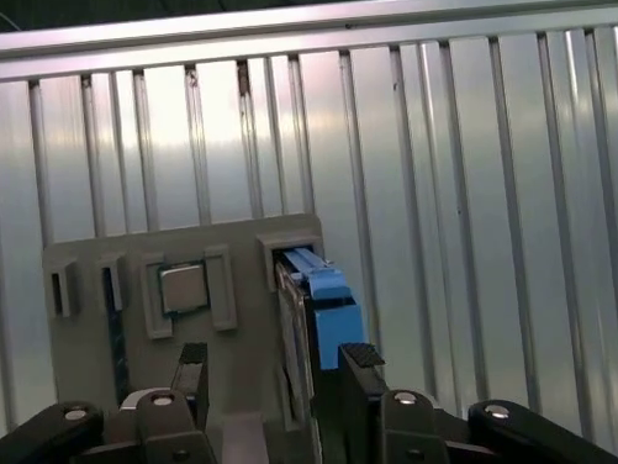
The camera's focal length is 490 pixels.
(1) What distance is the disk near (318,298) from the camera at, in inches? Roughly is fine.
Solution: About 8 inches
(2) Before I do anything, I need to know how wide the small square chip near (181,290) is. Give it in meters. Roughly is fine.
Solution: About 0.03 meters
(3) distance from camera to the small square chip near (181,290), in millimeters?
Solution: About 354 millimeters
